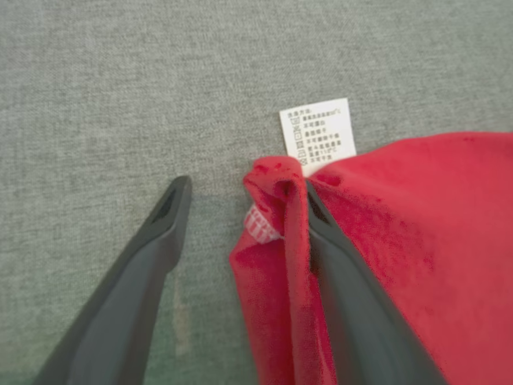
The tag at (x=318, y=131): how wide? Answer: Approximately 3 centimeters.
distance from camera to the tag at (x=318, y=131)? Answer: Approximately 11 centimeters.
